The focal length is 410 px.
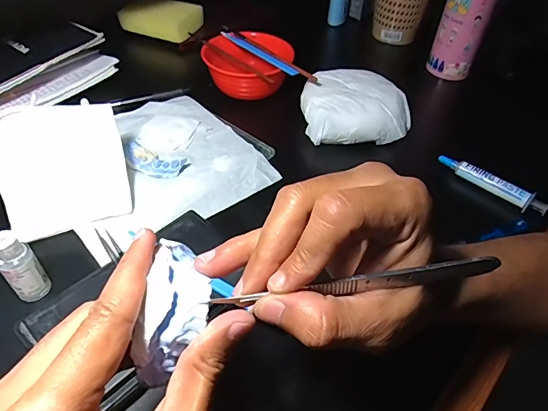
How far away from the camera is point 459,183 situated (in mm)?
436

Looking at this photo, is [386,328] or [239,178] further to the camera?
[239,178]

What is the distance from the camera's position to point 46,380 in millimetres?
148

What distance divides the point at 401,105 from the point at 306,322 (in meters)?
0.356

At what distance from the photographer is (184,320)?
182 millimetres

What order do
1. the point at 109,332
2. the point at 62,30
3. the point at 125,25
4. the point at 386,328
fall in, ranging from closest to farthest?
1. the point at 109,332
2. the point at 386,328
3. the point at 62,30
4. the point at 125,25

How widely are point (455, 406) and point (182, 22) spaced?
56.7cm

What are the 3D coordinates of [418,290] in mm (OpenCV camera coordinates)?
(69, 41, 196)

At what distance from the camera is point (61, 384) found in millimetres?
146

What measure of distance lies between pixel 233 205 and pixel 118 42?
0.369m

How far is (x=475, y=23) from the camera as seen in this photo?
51.9 cm

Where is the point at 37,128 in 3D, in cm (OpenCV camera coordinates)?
(-20.1, -6.6, 36.1)

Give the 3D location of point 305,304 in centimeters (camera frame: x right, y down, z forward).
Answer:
(1.3, 4.2, 17.7)

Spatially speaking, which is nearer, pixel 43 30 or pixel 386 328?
pixel 386 328

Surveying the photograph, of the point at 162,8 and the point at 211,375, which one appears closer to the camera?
the point at 211,375

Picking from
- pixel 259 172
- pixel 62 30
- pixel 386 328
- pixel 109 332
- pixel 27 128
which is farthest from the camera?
pixel 62 30

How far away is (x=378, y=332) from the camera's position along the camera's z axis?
0.603 ft

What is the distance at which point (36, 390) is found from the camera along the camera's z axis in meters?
0.145

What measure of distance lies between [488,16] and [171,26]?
1.393 ft

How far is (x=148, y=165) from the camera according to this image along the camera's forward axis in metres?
0.398

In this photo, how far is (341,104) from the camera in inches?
17.73

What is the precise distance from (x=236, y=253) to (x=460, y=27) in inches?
19.27

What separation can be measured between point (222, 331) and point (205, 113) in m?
0.345
